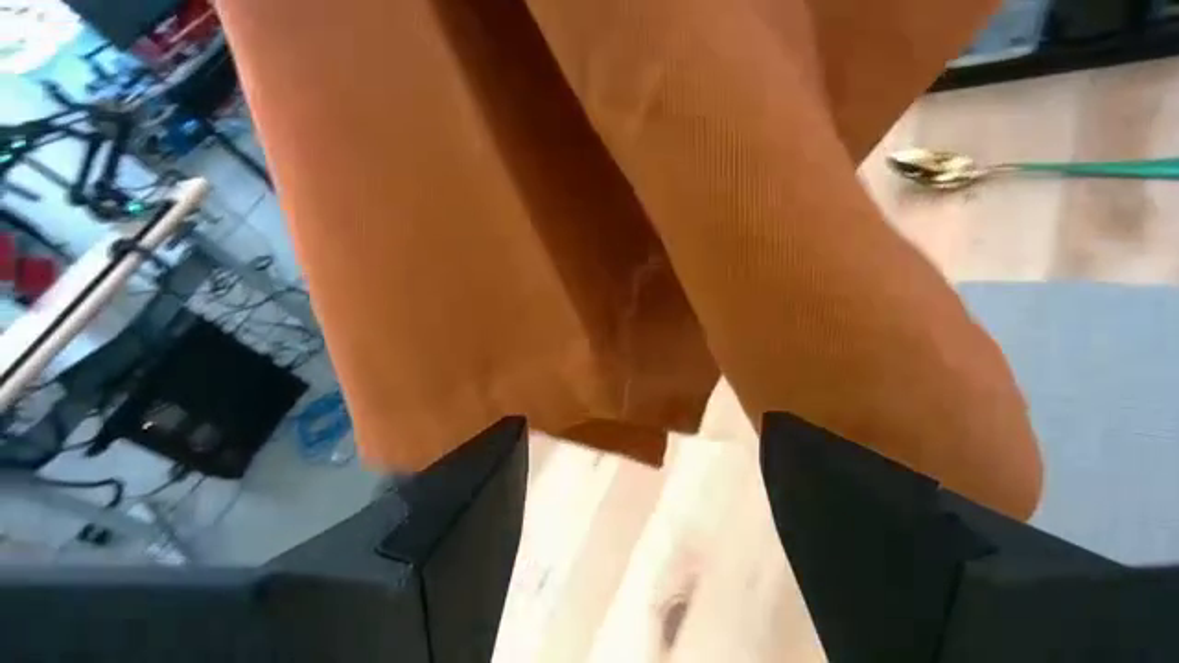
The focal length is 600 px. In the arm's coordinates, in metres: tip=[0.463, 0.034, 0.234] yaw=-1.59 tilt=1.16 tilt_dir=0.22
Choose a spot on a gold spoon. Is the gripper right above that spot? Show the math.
Gold spoon: pixel (940, 168)
Going straight down, the gripper lands: below the picture
Offset right in the picture ~ 0.140 m
Offset up in the picture ~ 0.304 m
Picture right, in the arm's axes = (cos(yaw), sin(yaw)) = (cos(-1.59), sin(-1.59)) = (-0.019, -1.000)
Picture up, in the arm's axes = (-sin(yaw), cos(yaw)) = (1.000, -0.019)
Move = offset right * picture right + offset up * picture up = 0.140 * (-0.019, -1.000) + 0.304 * (1.000, -0.019) = (0.301, -0.146) m
Goal = tip + move = (0.463, 0.034) + (0.301, -0.146) = (0.764, -0.112) m
Distance to move = sqrt(0.301**2 + (-0.146)**2) = 0.335 m
Lined up (within 0.02 m)? 0.335 >= 0.02, so no
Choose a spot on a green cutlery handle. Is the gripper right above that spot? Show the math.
Green cutlery handle: pixel (1144, 172)
Going straight down, the gripper lands: below the picture
Offset right in the picture ~ 0.226 m
Offset up in the picture ~ 0.243 m
Picture right, in the arm's axes = (cos(yaw), sin(yaw)) = (cos(-1.59), sin(-1.59)) = (-0.019, -1.000)
Picture up, in the arm's axes = (-sin(yaw), cos(yaw)) = (1.000, -0.019)
Move = offset right * picture right + offset up * picture up = 0.226 * (-0.019, -1.000) + 0.243 * (1.000, -0.019) = (0.239, -0.231) m
Goal = tip + move = (0.463, 0.034) + (0.239, -0.231) = (0.702, -0.197) m
Distance to move = sqrt(0.239**2 + (-0.231)**2) = 0.332 m
Lined up (within 0.02 m)? 0.332 >= 0.02, so no
